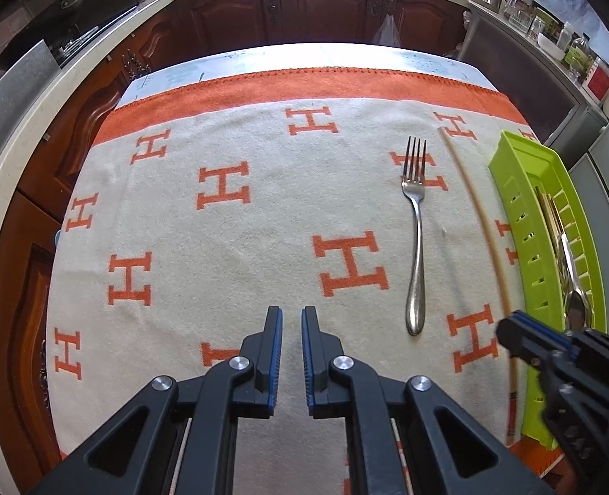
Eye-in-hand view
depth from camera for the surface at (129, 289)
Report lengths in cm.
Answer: Looks like 16.7 centimeters.
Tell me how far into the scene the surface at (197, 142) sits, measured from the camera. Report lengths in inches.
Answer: About 8.7 inches.
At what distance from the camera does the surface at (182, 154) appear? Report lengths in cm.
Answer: Roughly 21.7 centimeters.
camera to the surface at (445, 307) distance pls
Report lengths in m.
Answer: Somewhere near 0.163 meters.
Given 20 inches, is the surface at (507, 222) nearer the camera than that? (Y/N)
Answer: Y.
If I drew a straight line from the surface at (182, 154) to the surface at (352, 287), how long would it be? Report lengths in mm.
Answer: It's about 197 millimeters.
